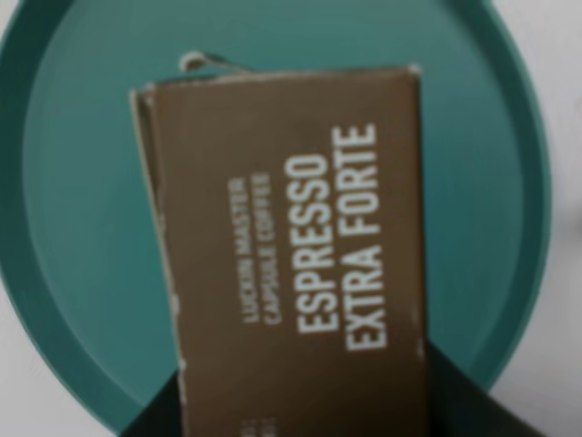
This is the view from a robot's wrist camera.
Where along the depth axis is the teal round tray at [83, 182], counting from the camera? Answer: 9 inches
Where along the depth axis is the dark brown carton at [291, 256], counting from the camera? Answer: 3 inches
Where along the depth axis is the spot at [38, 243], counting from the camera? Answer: 9 inches
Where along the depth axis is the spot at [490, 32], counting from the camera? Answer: 7 inches
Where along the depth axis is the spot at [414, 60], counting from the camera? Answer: 7 inches
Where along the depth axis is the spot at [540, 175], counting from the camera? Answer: 7 inches
